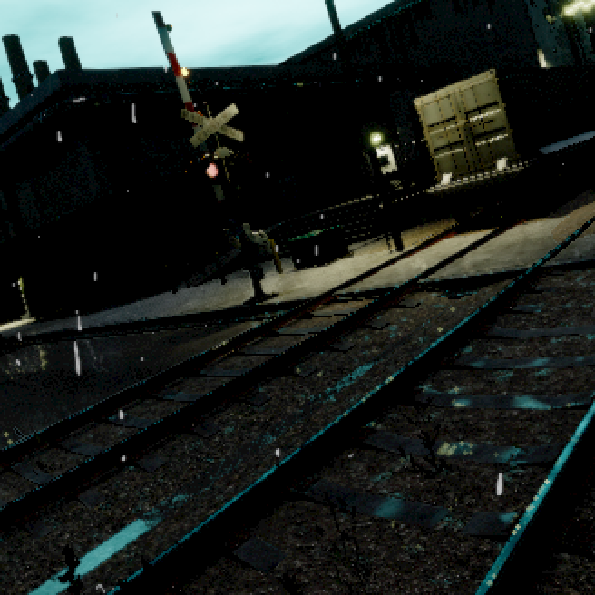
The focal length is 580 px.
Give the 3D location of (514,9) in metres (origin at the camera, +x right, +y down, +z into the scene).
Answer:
(15.38, -20.47, 39.26)

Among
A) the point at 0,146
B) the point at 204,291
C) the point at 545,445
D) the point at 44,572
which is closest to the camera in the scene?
the point at 545,445

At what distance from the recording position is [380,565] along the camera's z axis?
12.4 feet

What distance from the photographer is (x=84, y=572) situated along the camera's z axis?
4874 millimetres

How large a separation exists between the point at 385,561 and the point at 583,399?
2269 millimetres

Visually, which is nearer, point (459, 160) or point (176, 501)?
point (176, 501)

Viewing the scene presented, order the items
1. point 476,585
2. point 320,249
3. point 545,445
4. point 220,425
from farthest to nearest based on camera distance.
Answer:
point 320,249
point 220,425
point 545,445
point 476,585

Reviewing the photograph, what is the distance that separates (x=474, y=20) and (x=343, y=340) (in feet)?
134

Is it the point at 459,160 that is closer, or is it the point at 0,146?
the point at 459,160

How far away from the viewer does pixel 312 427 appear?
20.6 feet

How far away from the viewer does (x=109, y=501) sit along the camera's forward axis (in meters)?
5.87

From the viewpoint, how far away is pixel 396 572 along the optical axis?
12.1 ft

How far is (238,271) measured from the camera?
2642 centimetres

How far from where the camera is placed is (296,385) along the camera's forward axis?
7803mm

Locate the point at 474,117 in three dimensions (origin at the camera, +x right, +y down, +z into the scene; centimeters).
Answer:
(496, -513, 1591)

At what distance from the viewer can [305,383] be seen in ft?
25.6

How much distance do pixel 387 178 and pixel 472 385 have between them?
18.5 m

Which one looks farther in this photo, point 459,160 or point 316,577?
point 459,160

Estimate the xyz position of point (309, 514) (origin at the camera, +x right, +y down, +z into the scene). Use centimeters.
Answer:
(8, 157, 457)

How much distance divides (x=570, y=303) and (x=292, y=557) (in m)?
5.33

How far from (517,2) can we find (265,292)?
34869mm

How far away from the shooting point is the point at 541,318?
7493mm

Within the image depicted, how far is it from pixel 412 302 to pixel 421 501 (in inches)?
245
